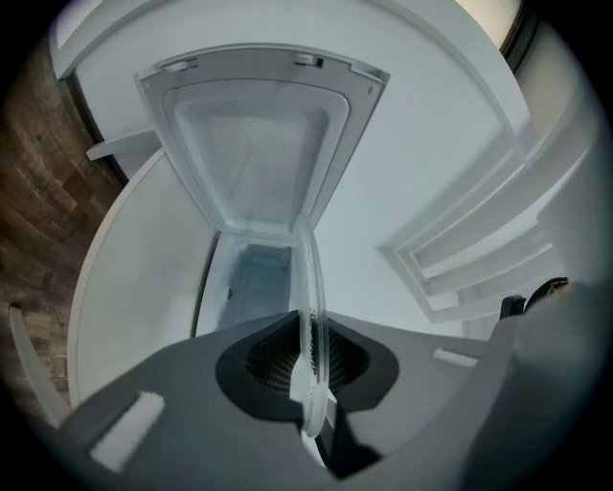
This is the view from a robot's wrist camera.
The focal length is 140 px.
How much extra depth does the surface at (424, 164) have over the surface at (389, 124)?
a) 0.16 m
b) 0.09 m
b) 0.09 m
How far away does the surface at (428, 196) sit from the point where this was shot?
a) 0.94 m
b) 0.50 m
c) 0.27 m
b) 0.50 m
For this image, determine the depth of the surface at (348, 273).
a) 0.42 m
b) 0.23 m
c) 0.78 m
c) 0.78 m
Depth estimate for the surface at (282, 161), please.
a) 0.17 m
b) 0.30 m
a) 0.17 m
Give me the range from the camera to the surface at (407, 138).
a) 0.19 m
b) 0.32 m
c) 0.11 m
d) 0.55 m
b) 0.32 m
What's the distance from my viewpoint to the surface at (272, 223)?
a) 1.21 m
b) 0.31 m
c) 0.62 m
b) 0.31 m
